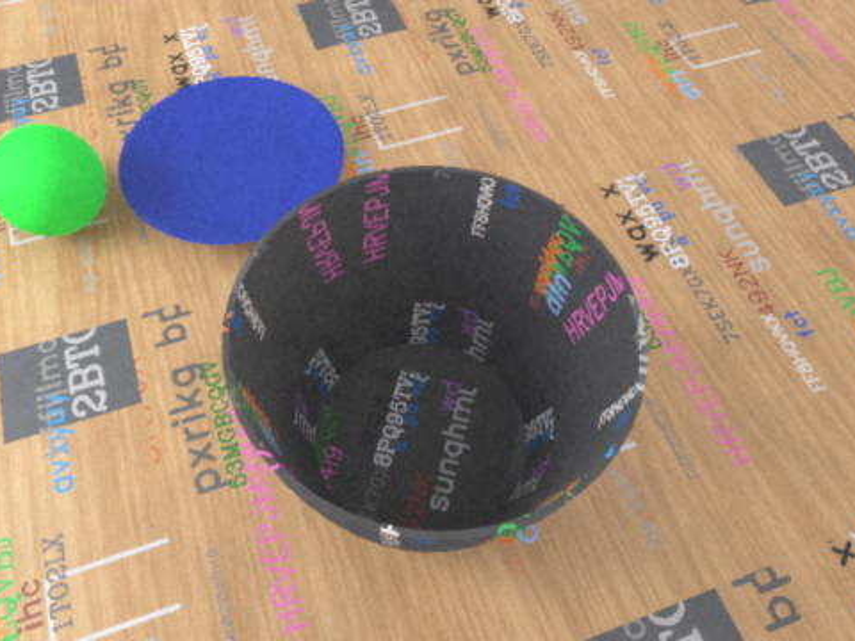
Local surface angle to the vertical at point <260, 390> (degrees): 10
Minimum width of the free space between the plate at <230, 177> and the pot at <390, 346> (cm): 8.7
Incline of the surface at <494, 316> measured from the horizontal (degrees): 77
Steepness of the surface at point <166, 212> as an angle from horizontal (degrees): 25
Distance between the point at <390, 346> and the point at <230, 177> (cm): 16.5
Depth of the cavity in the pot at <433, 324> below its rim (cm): 12.0
